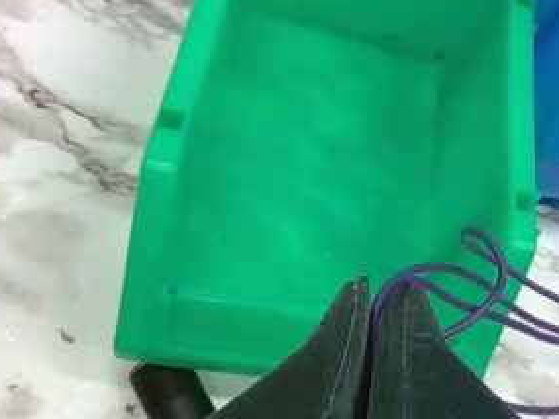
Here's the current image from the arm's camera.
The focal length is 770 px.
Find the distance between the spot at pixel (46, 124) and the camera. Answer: About 31.0 centimeters.
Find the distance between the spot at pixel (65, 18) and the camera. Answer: About 33.3 centimeters.
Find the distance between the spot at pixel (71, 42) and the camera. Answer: About 32.8 centimeters.
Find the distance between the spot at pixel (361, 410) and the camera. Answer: About 8.8 centimeters.
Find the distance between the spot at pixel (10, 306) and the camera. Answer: About 27.8 centimeters.
